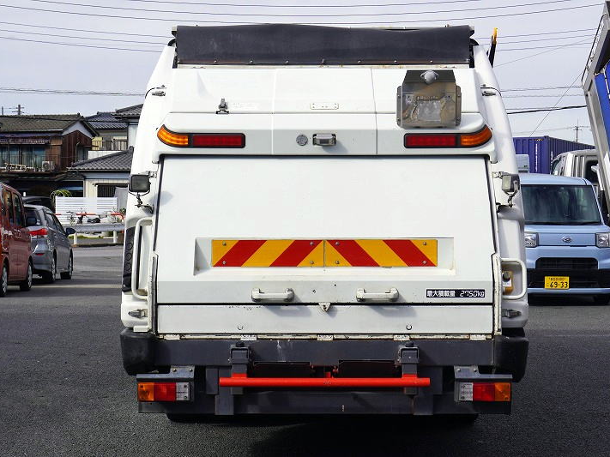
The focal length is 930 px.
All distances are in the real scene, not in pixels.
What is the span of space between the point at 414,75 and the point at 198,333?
192cm

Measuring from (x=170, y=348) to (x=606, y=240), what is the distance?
10805 millimetres

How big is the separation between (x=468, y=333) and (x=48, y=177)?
5833cm

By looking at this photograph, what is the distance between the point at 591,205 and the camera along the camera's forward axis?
50.1 ft

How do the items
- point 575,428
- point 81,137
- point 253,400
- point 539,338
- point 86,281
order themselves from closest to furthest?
point 253,400 → point 575,428 → point 539,338 → point 86,281 → point 81,137

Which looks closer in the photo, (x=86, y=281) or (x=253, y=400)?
(x=253, y=400)

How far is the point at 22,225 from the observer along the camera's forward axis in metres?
17.0

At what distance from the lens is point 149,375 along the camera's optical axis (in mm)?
5114

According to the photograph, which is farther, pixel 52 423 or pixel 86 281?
pixel 86 281

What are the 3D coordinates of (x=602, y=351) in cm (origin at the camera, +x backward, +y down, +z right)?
(-1010, 133, 324)

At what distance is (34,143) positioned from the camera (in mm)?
64158

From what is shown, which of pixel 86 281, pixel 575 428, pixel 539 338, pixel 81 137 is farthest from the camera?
pixel 81 137

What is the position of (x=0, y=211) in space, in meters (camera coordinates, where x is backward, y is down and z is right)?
(-15.35, -0.28, -5.01)

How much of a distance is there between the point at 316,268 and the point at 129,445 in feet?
6.56

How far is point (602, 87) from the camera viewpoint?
1705 centimetres

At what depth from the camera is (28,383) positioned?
823 centimetres

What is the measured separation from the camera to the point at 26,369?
894 centimetres

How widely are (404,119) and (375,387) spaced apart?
1539 mm

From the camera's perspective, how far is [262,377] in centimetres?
519

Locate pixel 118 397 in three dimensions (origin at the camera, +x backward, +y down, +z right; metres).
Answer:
(-7.74, 1.40, -1.55)

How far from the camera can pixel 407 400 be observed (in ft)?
16.8

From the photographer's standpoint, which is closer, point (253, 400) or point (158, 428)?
point (253, 400)

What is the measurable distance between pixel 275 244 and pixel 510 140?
157cm
